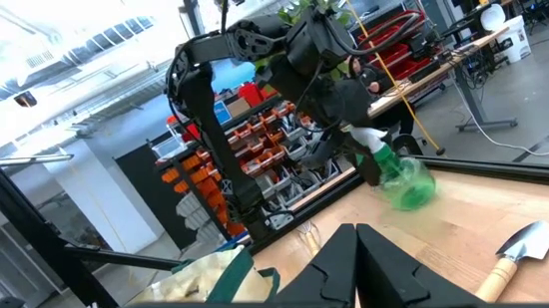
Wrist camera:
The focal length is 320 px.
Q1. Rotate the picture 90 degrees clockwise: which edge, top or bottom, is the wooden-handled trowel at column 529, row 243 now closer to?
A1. Bottom

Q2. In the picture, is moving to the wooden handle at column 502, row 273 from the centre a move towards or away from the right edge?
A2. Towards

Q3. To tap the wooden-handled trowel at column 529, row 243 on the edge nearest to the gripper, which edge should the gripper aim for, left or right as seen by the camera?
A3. Left

